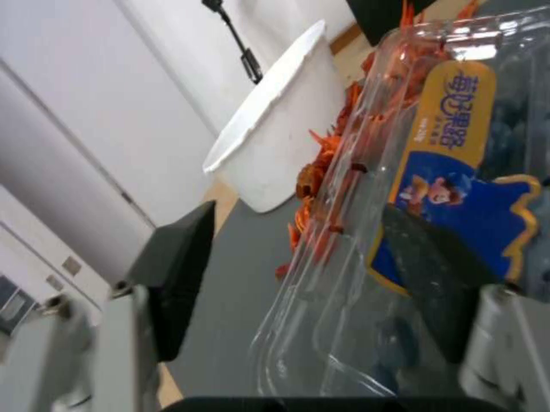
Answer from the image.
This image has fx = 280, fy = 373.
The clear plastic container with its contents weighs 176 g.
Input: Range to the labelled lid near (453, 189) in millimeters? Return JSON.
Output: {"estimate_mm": 149}
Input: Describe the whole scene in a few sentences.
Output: The view is tilted and looks past two dark gripper fingers at a clear plastic container with dark items inside and a colourful label on top. Next to it, a pile of orange-red scraps lies on a grey surface near a white tub. Pale cabinet-like panels fill the background on the left.
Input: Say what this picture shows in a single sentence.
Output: A gripper's two dark fingers are over a clear plastic box with a blue and yellow label, with a white tub and some orange-red pieces behind it.
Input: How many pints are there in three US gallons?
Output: There are 24 US pints in three US gallons.
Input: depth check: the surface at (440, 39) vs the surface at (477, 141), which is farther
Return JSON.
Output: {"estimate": "surface at (440, 39)"}
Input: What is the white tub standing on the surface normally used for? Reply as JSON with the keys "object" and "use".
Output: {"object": "white tub", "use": "holding things such as food or rubbish"}
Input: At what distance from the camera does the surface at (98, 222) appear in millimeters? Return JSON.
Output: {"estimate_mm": 1036}
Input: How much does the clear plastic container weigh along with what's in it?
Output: It weighs 176 g with its contents.
